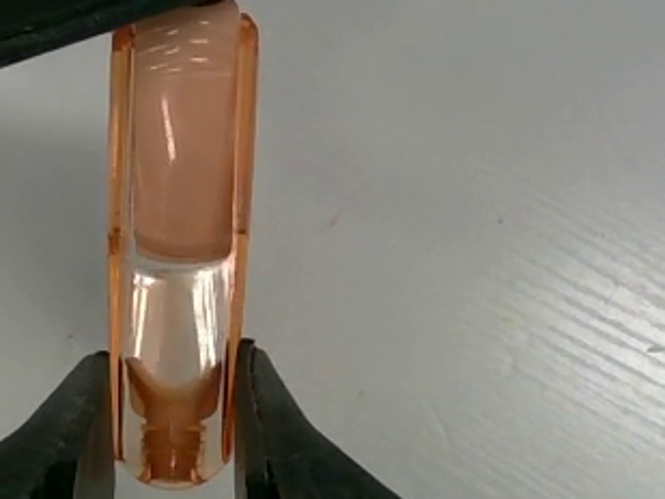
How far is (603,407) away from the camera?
0.225m

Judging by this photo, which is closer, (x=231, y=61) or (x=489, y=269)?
(x=231, y=61)

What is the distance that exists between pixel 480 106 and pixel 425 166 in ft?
0.078

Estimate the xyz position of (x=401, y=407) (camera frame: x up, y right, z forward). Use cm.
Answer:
(-4.2, 1.8, 22.8)

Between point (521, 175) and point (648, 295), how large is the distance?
4.5 centimetres

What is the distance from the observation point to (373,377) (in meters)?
0.231

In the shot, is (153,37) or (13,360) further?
(13,360)

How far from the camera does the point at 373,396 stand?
0.230 meters

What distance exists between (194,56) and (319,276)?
10.4 cm

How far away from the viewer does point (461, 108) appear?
251 millimetres

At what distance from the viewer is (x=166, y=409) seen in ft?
0.463

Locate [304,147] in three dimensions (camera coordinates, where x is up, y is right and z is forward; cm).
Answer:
(3.0, -0.9, 25.1)

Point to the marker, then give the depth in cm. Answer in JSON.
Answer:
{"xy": [181, 173], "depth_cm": 14.5}

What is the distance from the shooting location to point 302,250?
0.242m

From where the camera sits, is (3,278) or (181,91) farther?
(3,278)

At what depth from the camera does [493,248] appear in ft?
0.783

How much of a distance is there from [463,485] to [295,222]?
84 millimetres

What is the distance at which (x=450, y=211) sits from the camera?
242 millimetres
